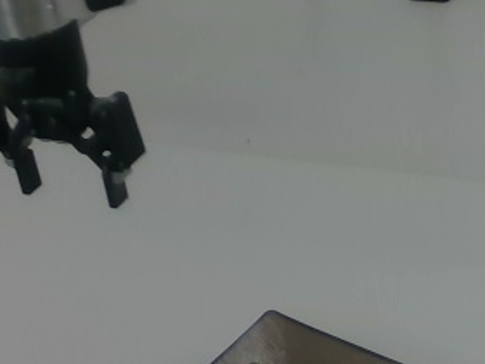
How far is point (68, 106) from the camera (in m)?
0.86
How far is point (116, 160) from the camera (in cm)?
86.6
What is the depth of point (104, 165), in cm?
87.4
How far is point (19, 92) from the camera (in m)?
0.83
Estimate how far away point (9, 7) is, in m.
0.78
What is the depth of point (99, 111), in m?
0.84
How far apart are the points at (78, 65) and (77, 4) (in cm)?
5.5
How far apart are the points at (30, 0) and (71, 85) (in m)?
0.08
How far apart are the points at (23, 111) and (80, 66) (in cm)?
6.6
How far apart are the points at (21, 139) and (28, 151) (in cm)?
4.0
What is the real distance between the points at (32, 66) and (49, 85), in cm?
2.1
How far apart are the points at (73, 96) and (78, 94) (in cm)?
0.4
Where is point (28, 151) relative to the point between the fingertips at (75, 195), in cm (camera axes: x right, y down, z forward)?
-4.2, -3.8, 0.2
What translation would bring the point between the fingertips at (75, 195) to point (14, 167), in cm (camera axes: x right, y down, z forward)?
-5.2, -2.4, -0.5
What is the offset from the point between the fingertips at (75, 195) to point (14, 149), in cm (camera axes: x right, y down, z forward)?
-4.8, -3.9, -1.9
